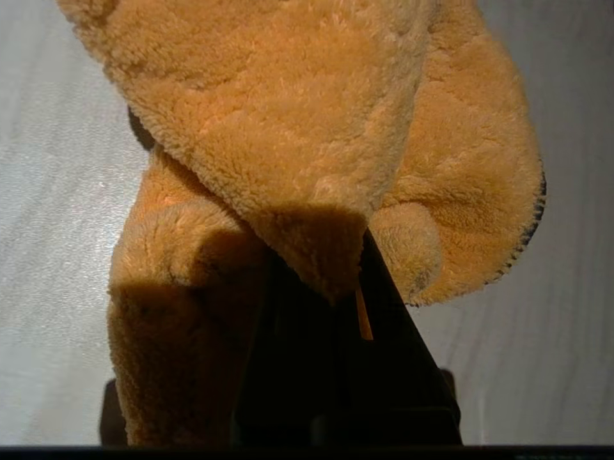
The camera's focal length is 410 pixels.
**Question:** Tell me the distance from the camera to point (59, 108). A rough figure will do. Answer in a sentence.
**Answer:** From where the picture was taken, point (59, 108) is about 13 cm away.

**Question:** Tell me the distance from the camera to point (426, 254). A rough figure will do. Answer in a sentence.
**Answer:** From where the picture was taken, point (426, 254) is about 13 cm away.

**Question:** Tell me the distance from the camera to point (600, 234). A rough figure will do. Answer in a sentence.
**Answer:** From where the picture was taken, point (600, 234) is about 19 cm away.

**Question:** Tell me the distance from the camera to point (475, 410). A rough figure will do. Answer in a sentence.
**Answer:** From where the picture was taken, point (475, 410) is about 16 cm away.

**Question:** Tell me the distance from the camera to point (534, 423). A rough figure will do. Answer in a sentence.
**Answer:** From where the picture was taken, point (534, 423) is about 16 cm away.

**Question:** Tell me the distance from the camera to point (38, 151). A rough figure will do. Answer in a sentence.
**Answer:** From where the picture was taken, point (38, 151) is about 13 cm away.

**Question:** What distance separates point (463, 153) from the camera? A rough figure will do. Answer in a sentence.
**Answer:** The estimated depth of point (463, 153) from the camera is 13 cm.

